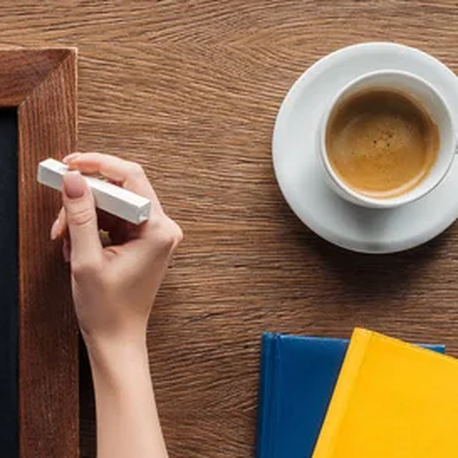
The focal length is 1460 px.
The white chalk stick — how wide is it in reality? 0.6 in
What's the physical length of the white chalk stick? 2.8 in
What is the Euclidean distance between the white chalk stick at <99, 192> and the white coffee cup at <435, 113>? 8.6 in
